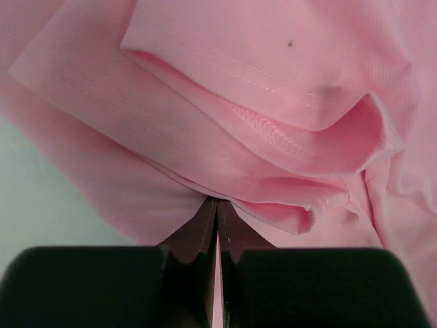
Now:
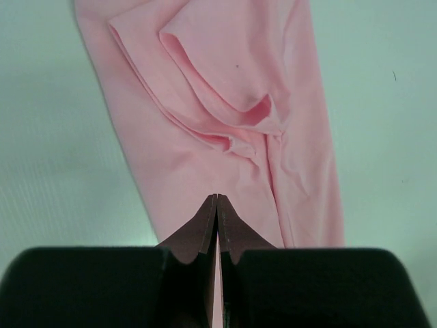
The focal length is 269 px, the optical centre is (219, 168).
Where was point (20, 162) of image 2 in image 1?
out of view
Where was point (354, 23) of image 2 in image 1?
out of view
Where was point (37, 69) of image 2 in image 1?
out of view
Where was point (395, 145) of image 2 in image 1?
out of view
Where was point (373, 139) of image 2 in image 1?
out of view
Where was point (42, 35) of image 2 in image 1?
out of view
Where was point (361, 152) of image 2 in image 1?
out of view
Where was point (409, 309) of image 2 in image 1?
on the gripper
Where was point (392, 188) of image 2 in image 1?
out of view
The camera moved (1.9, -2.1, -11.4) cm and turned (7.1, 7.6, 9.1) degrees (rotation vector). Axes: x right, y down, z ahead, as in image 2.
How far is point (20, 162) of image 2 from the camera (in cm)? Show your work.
Match in image 1: out of view, so can't triangulate
Depth by eye ≈ 21.1 cm
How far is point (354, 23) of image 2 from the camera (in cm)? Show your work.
Match in image 1: out of view, so can't triangulate
Depth by eye ≈ 31.6 cm
